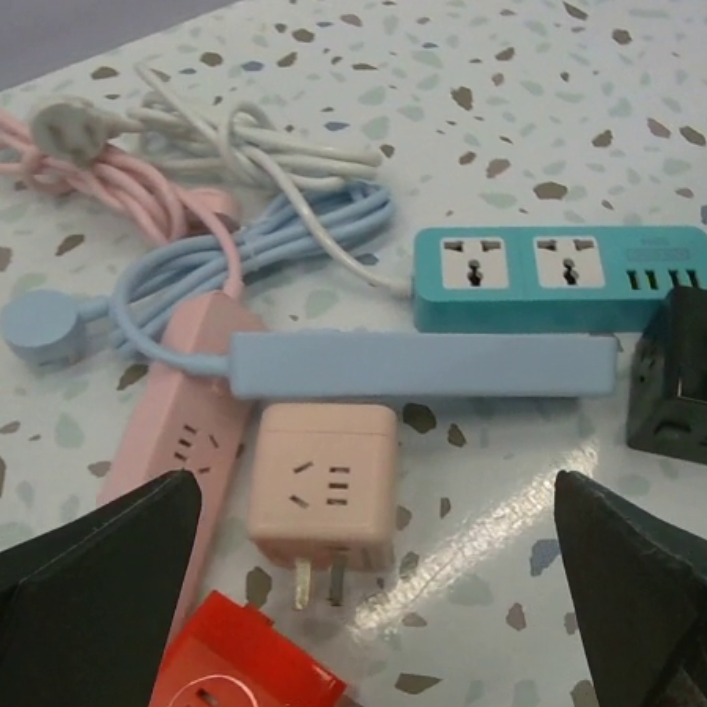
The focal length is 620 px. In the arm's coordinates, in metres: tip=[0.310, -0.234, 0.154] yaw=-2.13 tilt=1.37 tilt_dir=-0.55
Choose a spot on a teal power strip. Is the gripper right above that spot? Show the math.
Teal power strip: at (501, 279)
Going straight down, the gripper lands at: (399, 600)
Offset right in the image ≈ 0.053 m
Offset up in the image ≈ 0.150 m
Image right, in the arm's axes = (cos(yaw), sin(yaw)) = (cos(-2.13), sin(-2.13)) = (-0.531, -0.848)
Image up, in the arm's axes = (-sin(yaw), cos(yaw)) = (0.848, -0.531)
Move = offset right × image right + offset up × image up = 0.053 × (-0.531, -0.848) + 0.150 × (0.848, -0.531) = (0.099, -0.125) m
Goal = tip + move = (0.310, -0.234) + (0.099, -0.125) = (0.409, -0.359) m
Distance to move = √(0.099² + (-0.125)²) = 0.159 m
Lined up (within 0.02 m)? 0.159 ≥ 0.02, so no
